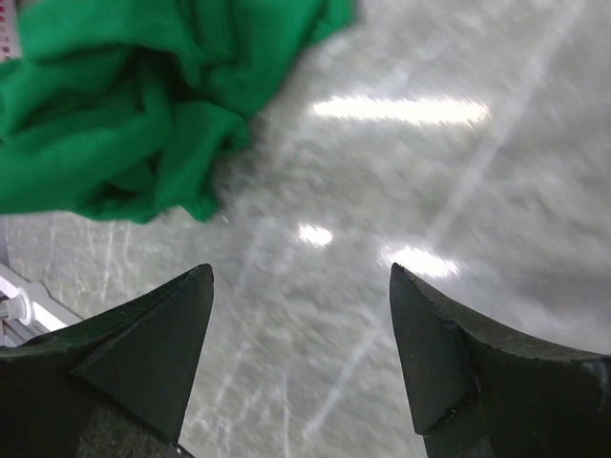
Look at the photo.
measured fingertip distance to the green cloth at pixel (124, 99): 15.5 cm
